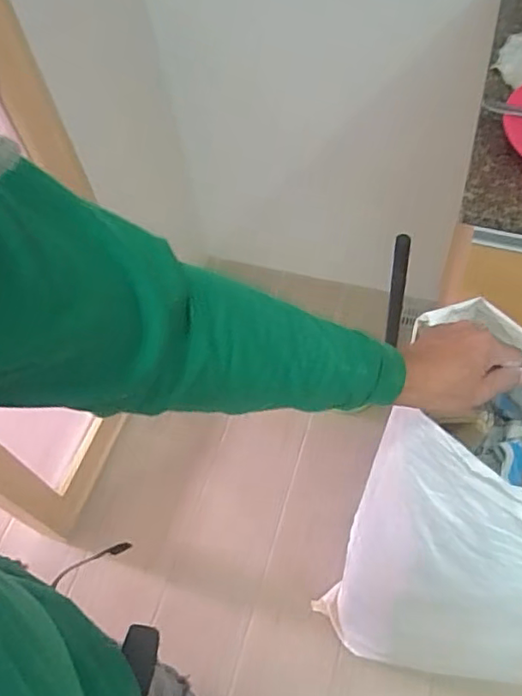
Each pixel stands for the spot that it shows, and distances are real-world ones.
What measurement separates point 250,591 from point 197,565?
0.146 m

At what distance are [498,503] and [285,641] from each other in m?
0.787

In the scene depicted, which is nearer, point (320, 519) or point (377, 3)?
point (377, 3)

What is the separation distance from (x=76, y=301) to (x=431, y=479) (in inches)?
19.02

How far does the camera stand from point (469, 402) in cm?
51.0

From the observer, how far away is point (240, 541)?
4.542ft

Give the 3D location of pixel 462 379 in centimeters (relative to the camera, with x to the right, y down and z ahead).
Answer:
(18.4, 2.9, 50.7)

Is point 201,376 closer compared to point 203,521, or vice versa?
point 201,376

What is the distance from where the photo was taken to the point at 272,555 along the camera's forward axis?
1340 mm

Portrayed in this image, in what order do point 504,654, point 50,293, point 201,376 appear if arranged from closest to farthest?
point 50,293 → point 201,376 → point 504,654

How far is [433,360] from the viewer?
51.7 cm

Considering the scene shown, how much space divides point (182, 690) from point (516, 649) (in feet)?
1.650

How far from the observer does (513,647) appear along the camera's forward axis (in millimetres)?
829

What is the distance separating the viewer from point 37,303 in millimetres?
290

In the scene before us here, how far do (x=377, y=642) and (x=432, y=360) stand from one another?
0.772m

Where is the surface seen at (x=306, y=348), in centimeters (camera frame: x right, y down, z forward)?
(3.8, 0.2, 45.3)

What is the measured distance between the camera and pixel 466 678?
1078 millimetres

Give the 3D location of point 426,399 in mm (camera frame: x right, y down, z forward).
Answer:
(150, 47, 507)

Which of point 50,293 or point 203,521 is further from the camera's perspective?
point 203,521

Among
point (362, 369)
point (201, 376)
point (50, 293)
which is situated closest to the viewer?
point (50, 293)

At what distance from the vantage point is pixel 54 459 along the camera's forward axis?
1.273 meters

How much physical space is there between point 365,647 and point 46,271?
1066 millimetres

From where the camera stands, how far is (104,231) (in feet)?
1.100
